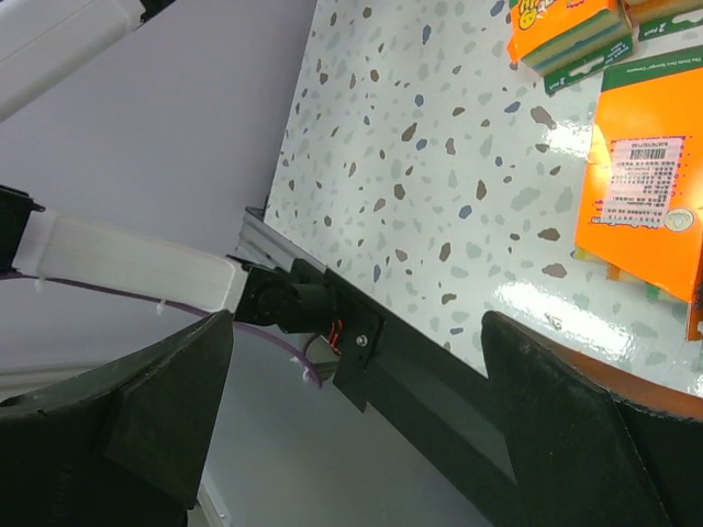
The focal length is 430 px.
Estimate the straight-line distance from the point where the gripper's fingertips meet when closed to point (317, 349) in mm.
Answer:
455

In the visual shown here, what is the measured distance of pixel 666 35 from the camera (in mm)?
305

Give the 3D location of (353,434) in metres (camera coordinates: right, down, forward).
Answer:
(-0.009, 0.200, 0.526)

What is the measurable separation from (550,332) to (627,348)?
58 millimetres

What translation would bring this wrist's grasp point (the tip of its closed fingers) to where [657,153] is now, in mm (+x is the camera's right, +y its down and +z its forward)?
(170, -84, 93)

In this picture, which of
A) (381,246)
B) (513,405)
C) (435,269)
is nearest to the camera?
(513,405)

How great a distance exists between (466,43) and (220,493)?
82.0 cm

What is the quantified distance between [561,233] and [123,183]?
1.947 feet

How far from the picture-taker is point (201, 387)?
120 millimetres

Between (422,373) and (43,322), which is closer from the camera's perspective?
(422,373)

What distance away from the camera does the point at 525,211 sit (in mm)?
379

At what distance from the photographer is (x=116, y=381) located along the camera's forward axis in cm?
8.5

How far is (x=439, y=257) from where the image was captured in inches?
17.60

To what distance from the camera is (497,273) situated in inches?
15.63

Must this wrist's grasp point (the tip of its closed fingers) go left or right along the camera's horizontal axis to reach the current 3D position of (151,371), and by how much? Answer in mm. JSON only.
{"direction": "left", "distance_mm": 44}

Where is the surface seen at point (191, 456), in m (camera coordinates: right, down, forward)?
(-0.045, 0.049, 0.113)

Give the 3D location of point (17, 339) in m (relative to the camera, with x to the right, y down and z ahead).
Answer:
(-0.505, 0.102, 0.627)

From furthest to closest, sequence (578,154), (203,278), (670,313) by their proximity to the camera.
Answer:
1. (203,278)
2. (578,154)
3. (670,313)

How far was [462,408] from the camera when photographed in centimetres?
41.3

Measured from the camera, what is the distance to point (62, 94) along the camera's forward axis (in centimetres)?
54.7

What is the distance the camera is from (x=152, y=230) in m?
0.68

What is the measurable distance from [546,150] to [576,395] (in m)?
0.33

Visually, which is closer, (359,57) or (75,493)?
(75,493)

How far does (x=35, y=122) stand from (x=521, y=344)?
2.160ft

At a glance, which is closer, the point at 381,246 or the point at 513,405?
the point at 513,405

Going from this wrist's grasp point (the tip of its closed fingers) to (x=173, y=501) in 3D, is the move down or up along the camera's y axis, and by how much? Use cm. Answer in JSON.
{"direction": "down", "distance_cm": 3.7}

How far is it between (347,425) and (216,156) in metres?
0.46
